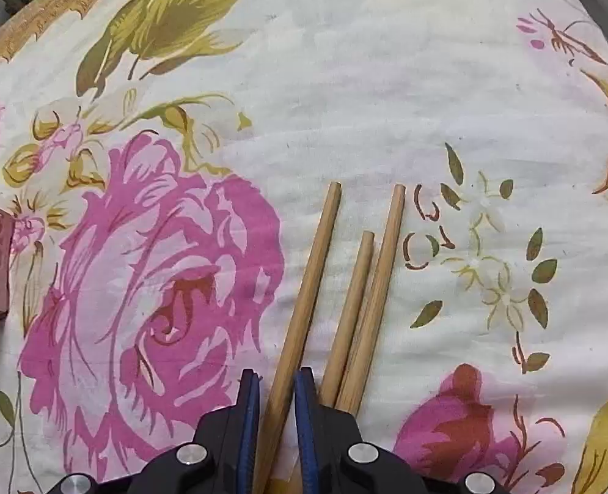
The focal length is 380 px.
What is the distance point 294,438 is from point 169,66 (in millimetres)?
209

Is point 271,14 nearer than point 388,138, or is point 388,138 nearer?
point 388,138

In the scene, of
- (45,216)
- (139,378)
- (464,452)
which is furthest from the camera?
(45,216)

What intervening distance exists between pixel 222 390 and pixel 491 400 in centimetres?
9.6

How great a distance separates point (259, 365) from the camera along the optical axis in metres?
0.130

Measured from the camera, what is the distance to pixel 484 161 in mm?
139

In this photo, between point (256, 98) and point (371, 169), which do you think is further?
point (256, 98)

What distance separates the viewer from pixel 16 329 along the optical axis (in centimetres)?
16.2

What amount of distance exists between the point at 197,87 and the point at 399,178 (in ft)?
0.391

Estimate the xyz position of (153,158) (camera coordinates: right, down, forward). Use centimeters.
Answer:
(-7.5, -4.6, 17.6)

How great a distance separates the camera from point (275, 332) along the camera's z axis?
0.436ft

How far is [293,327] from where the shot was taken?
12.9 cm

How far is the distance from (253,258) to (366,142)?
0.067 m

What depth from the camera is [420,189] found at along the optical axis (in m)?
0.141

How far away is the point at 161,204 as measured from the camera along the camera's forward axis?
165mm

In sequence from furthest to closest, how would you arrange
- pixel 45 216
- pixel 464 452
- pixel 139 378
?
1. pixel 45 216
2. pixel 139 378
3. pixel 464 452

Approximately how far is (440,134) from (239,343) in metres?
0.118

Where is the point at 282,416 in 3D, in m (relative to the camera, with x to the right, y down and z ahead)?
(-0.007, 0.058, 0.120)

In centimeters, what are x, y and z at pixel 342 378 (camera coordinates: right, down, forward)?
(1.3, 4.4, 12.1)

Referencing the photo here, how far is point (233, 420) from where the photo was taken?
90 mm

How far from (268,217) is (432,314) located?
0.239ft

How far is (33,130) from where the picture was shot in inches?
8.48
